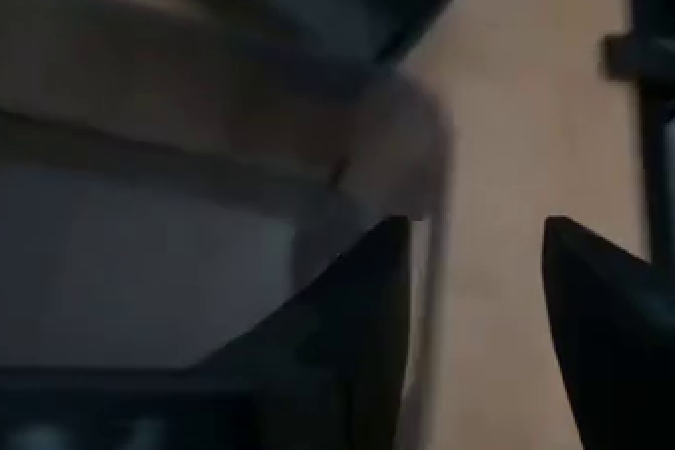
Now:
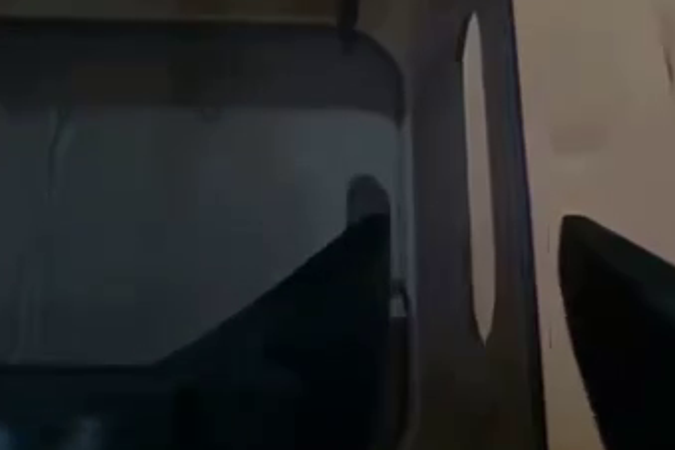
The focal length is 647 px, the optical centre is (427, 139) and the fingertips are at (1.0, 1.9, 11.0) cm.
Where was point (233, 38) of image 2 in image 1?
[254, 176]
